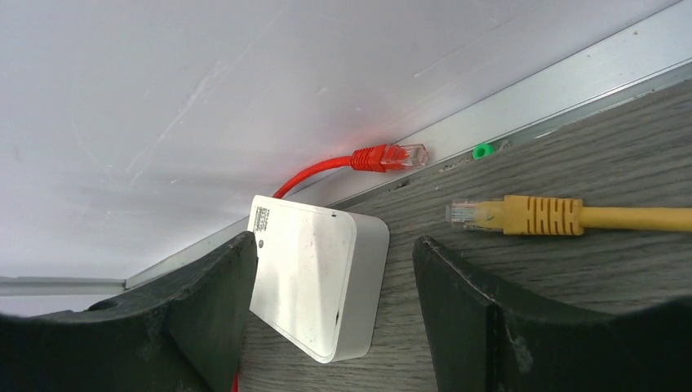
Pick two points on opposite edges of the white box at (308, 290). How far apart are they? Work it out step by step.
Actual span ~ 6.9 cm
Edge pixels: (298, 346), (323, 207)
Span in pixels = sqrt((323 - 298)**2 + (346 - 207)**2) = 141 px
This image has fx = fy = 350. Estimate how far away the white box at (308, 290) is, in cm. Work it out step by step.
Distance = focal length * actual span / span in pixels = 350 * 6.9 / 141 = 17.1 cm
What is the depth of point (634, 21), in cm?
11.4
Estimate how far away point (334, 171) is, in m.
0.22
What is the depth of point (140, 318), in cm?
6.5
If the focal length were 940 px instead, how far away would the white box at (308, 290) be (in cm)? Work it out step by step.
Distance = focal length * actual span / span in pixels = 940 * 6.9 / 141 = 46.0 cm
